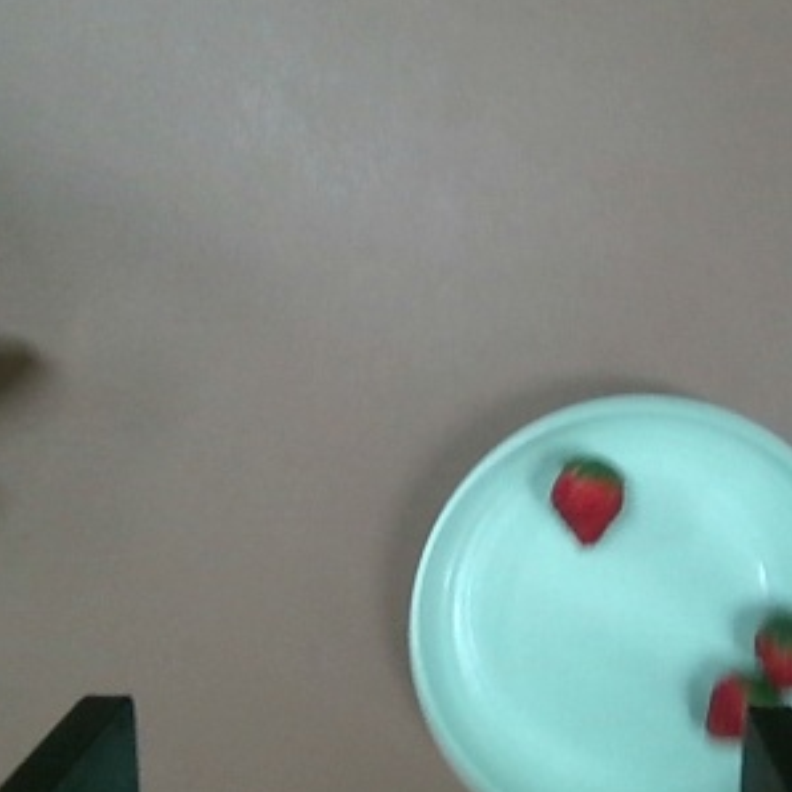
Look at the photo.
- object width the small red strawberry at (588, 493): 1.2 inches.
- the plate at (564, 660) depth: 18.1 inches.
